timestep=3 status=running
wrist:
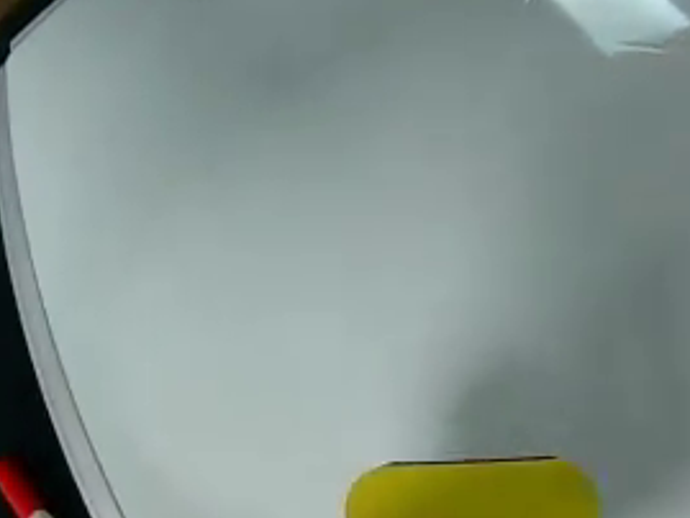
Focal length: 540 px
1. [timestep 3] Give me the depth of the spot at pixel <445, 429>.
17.0 cm
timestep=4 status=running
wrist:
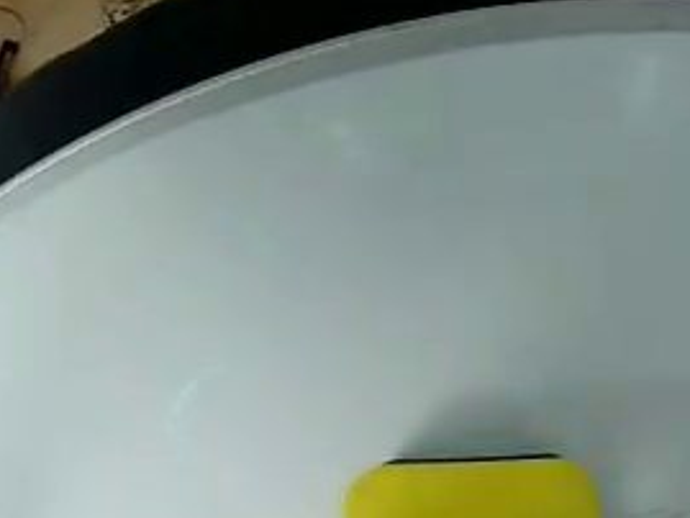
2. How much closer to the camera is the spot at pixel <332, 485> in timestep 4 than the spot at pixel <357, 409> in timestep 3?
5.5 cm
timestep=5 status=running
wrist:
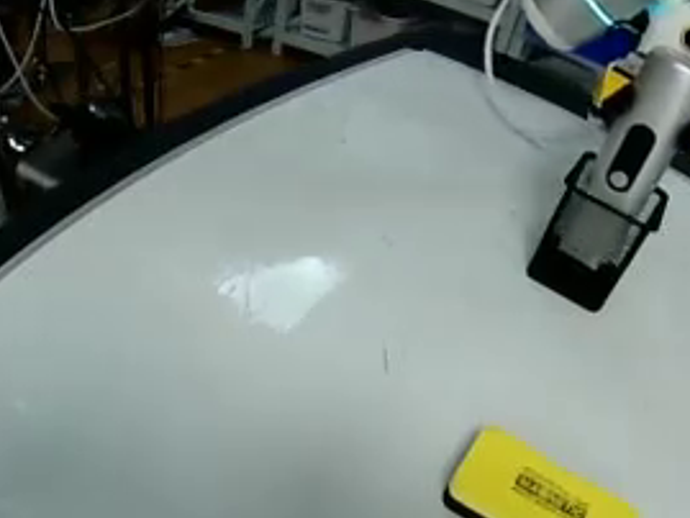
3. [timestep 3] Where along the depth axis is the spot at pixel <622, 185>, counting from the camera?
17.9 cm
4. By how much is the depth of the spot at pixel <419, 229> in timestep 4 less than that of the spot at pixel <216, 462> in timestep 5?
15.7 cm
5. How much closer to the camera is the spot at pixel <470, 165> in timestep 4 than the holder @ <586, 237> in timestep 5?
24.8 cm
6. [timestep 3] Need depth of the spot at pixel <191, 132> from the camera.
23.9 cm
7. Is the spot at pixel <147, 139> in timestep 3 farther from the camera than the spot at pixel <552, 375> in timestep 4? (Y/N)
Y
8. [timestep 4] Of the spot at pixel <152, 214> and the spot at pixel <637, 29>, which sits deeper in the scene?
the spot at pixel <152, 214>
